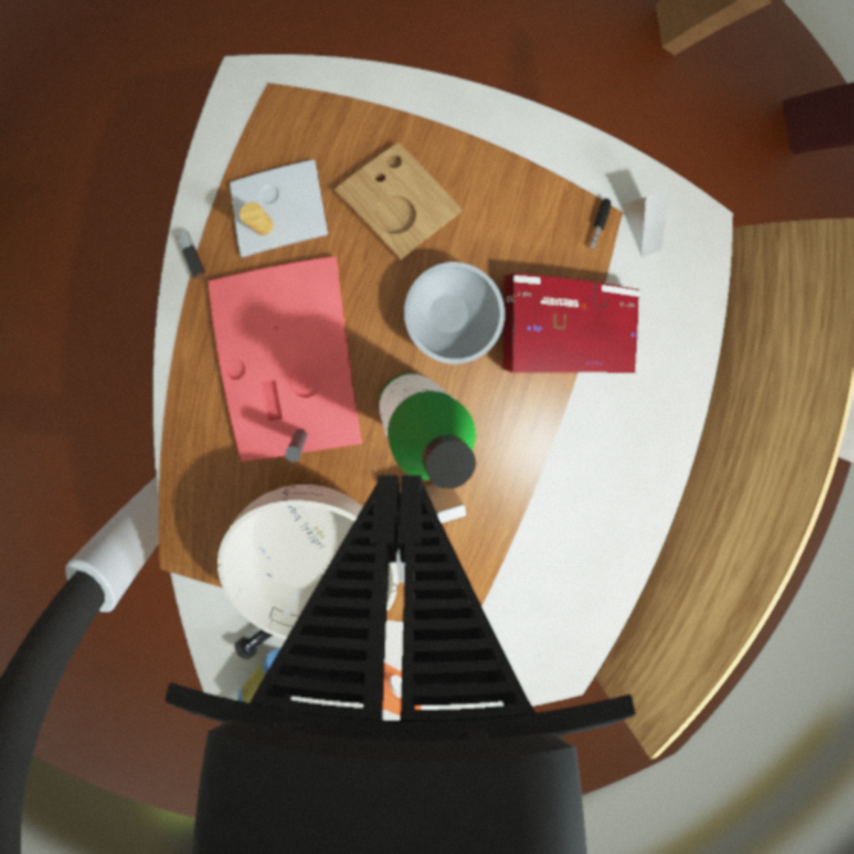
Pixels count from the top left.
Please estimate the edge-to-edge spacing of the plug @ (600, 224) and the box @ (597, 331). Approx. 4 centimeters
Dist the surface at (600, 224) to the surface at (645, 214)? Approx. 6 centimeters
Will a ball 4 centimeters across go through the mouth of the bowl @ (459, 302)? Yep
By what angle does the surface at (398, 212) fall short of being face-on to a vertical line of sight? Approx. 0°
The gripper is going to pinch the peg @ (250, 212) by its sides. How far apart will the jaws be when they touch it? Approx. 2 centimeters
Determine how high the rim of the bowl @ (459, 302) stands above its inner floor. Approx. 3 centimeters
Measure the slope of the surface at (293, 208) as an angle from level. Approx. 0°
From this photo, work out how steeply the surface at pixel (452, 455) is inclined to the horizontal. Approx. 0°
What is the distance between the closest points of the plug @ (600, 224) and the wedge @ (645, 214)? Approx. 2 centimeters
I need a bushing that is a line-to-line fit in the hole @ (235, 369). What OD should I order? Approx. 2 centimeters
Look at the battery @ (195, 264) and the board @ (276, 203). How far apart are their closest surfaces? Approx. 4 centimeters
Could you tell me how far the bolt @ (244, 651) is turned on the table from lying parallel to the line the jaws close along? Approx. 39°
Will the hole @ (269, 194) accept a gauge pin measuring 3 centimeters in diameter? Nope
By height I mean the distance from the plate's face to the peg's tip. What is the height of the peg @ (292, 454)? Approx. 6 centimeters
